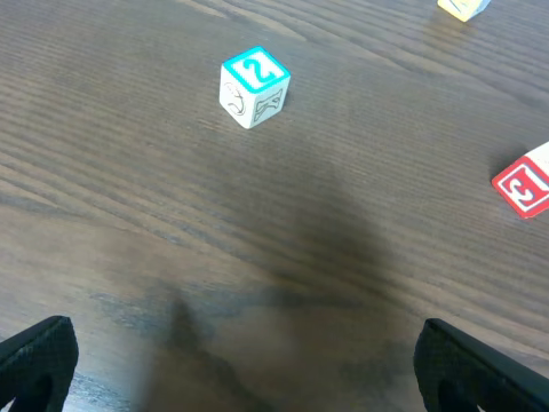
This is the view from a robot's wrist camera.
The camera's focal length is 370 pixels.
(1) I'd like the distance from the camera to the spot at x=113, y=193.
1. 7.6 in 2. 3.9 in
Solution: 1
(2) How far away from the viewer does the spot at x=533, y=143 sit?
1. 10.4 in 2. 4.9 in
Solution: 1
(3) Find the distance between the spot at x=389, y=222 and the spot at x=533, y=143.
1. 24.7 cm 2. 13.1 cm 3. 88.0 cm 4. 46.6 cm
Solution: 2
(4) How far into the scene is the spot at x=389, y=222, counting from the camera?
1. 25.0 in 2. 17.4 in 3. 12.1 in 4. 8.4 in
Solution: 4
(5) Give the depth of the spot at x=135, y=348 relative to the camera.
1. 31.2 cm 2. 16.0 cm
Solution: 2
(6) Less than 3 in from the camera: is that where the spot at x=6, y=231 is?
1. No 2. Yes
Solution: 1
